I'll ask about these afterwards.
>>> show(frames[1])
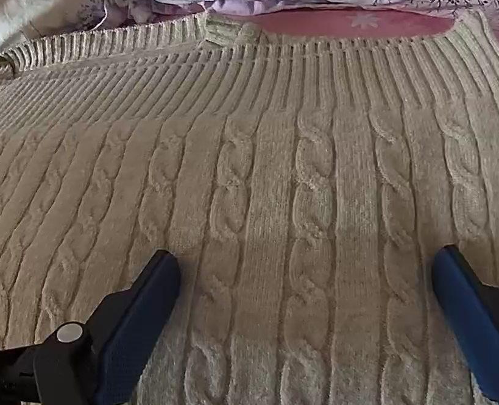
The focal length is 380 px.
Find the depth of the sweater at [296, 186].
Roughly 0.122 meters.
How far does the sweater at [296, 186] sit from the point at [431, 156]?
Roughly 0.048 meters.
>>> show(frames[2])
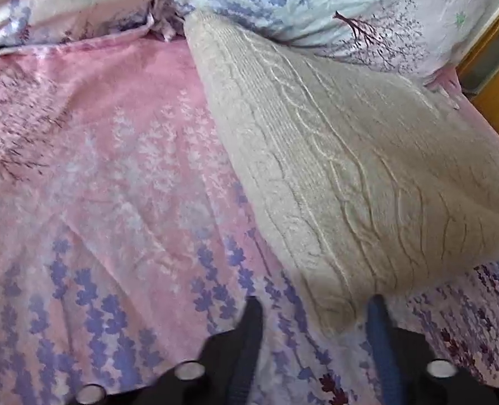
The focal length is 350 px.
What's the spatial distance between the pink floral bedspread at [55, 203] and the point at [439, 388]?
Roughly 0.162 meters.
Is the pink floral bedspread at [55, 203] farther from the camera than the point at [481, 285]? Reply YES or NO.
NO.
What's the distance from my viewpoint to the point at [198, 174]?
Roughly 0.185 meters.
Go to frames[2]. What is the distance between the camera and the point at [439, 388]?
Roughly 0.061 meters.
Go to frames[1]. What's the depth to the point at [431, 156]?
Roughly 0.118 meters.
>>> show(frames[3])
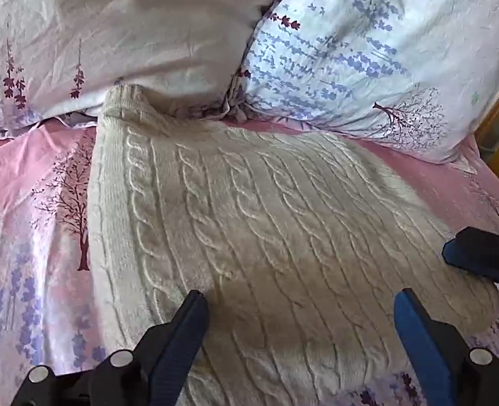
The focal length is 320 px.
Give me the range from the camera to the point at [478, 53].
Roughly 0.300 meters.
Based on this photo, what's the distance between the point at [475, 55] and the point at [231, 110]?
Roughly 0.328 meters.
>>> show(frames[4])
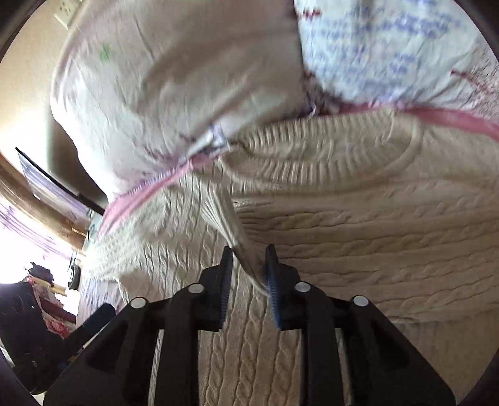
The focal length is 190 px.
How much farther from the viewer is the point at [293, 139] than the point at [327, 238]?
Roughly 0.058 meters.
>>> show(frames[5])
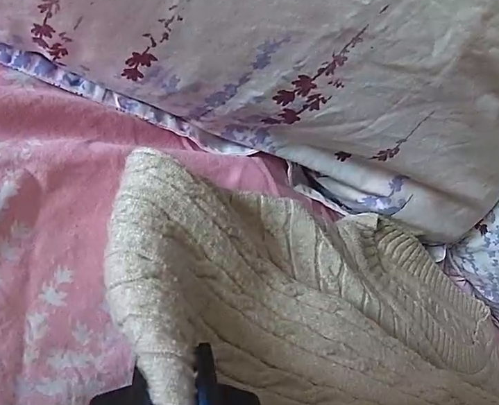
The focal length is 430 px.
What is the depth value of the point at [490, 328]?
Roughly 0.333 meters.
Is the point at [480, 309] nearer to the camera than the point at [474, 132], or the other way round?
The point at [474, 132].
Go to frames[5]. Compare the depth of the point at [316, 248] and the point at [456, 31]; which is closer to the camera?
The point at [456, 31].
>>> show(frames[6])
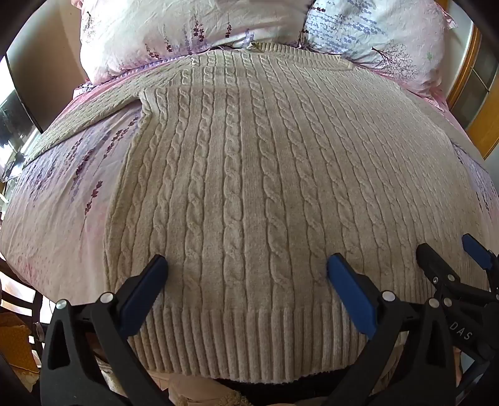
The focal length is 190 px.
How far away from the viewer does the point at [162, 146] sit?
Roughly 0.159 meters.
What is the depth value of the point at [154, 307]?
Roughly 0.095 meters.
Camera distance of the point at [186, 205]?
Roughly 0.128 meters.
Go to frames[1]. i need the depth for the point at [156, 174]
Roughly 0.136 meters.
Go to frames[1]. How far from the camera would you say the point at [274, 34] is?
Roughly 0.187 meters.
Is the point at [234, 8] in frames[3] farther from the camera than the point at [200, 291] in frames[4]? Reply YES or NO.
YES.
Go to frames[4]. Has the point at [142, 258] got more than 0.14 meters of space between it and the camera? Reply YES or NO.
YES.
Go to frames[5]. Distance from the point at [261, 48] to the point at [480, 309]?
Roughly 0.310 meters.
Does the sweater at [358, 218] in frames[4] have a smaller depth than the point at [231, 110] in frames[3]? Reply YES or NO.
YES.
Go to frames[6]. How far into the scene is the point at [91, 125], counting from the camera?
Roughly 0.201 meters.
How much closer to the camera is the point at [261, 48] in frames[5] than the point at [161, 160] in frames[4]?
0.101 meters.
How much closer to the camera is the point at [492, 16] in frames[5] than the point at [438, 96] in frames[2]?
0.306 meters.
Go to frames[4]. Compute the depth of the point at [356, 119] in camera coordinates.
Roughly 0.156 meters.
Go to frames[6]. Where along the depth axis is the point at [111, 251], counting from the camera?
Roughly 0.109 meters.
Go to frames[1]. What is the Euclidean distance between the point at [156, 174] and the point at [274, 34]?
Roughly 0.106 meters.
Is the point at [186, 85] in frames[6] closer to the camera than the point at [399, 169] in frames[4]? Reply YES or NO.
NO.
